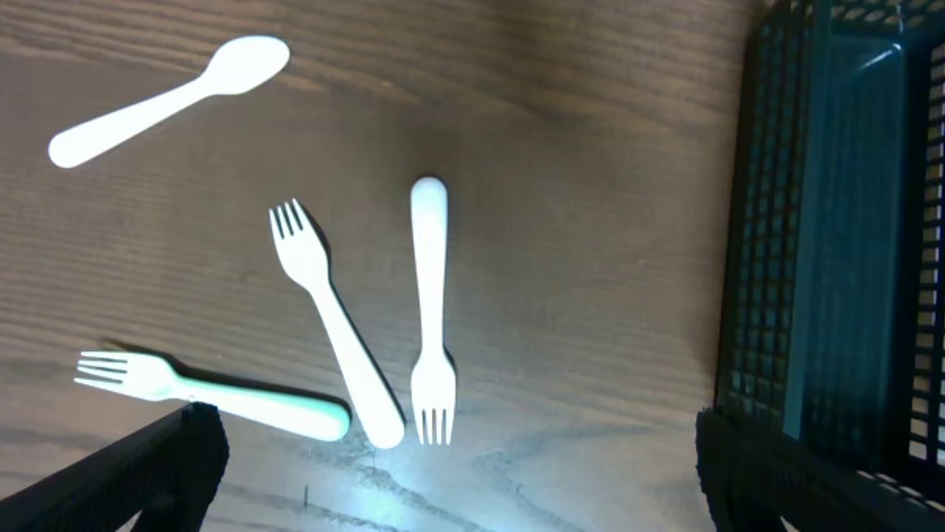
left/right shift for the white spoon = Left 7.0 inches
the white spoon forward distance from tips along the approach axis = 10.0 inches
